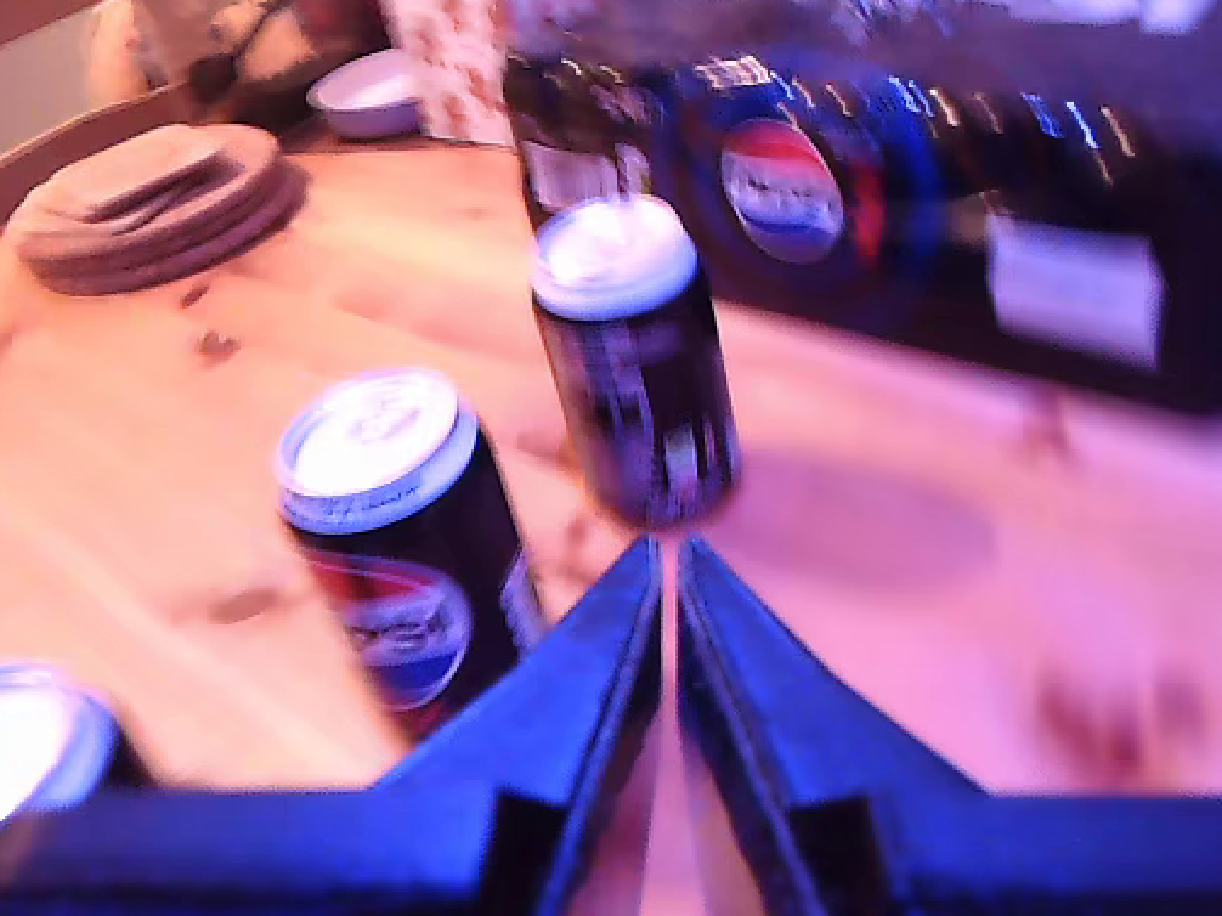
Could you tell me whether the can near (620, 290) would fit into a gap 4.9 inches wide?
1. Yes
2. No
1
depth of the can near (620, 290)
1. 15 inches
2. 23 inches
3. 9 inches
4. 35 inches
1
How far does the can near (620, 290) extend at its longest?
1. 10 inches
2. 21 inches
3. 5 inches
3
